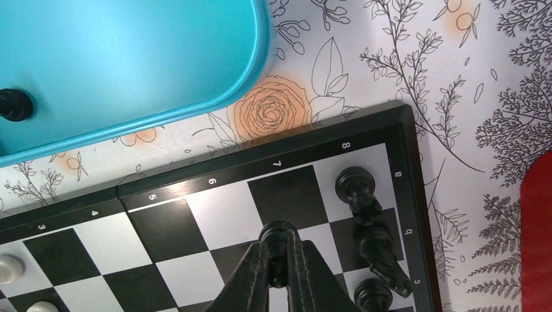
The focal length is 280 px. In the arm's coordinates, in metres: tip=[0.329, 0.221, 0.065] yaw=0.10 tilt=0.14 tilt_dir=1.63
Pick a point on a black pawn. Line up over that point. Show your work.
Black pawn: pixel (278, 234)
Where the gripper would land: (282, 257)
Error right in the image ~ -0.002 m
Error up in the image ~ 0.004 m
Image right, in the arm's axes = (cos(yaw), sin(yaw)) = (cos(0.10), sin(0.10)) = (0.995, 0.100)
Image up, in the arm's axes = (-sin(yaw), cos(yaw)) = (-0.100, 0.995)
Move = error right * image right + error up * image up = -0.002 * (0.995, 0.100) + 0.004 * (-0.100, 0.995) = (-0.002, 0.004) m
Goal = tip + move = (0.329, 0.221) + (-0.002, 0.004) = (0.327, 0.225) m
Distance to move = sqrt((-0.002)**2 + 0.004**2) = 0.004 m
Already lined up (within 0.02 m)? 0.004 < 0.02, so yes
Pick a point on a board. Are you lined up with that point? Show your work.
Board: pixel (215, 207)
Where the gripper would land: (282, 257)
Error right in the image ~ -0.033 m
Error up in the image ~ -0.002 m
Image right, in the arm's axes = (cos(yaw), sin(yaw)) = (cos(0.10), sin(0.10)) = (0.995, 0.100)
Image up, in the arm's axes = (-sin(yaw), cos(yaw)) = (-0.100, 0.995)
Move = error right * image right + error up * image up = -0.033 * (0.995, 0.100) + (-0.002) * (-0.100, 0.995) = (-0.033, -0.005) m
Goal = tip + move = (0.329, 0.221) + (-0.033, -0.005) = (0.296, 0.216) m
Distance to move = sqrt((-0.033)**2 + (-0.005)**2) = 0.033 m
Lined up (within 0.02 m)? 0.033 >= 0.02, so no
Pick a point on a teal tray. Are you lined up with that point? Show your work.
Teal tray: pixel (129, 58)
Where the gripper would land: (282, 257)
Error right in the image ~ -0.071 m
Error up in the image ~ 0.068 m
Image right, in the arm's axes = (cos(yaw), sin(yaw)) = (cos(0.10), sin(0.10)) = (0.995, 0.100)
Image up, in the arm's axes = (-sin(yaw), cos(yaw)) = (-0.100, 0.995)
Move = error right * image right + error up * image up = -0.071 * (0.995, 0.100) + 0.068 * (-0.100, 0.995) = (-0.077, 0.061) m
Goal = tip + move = (0.329, 0.221) + (-0.077, 0.061) = (0.252, 0.282) m
Distance to move = sqrt((-0.077)**2 + 0.061**2) = 0.098 m
Lined up (within 0.02 m)? 0.098 >= 0.02, so no
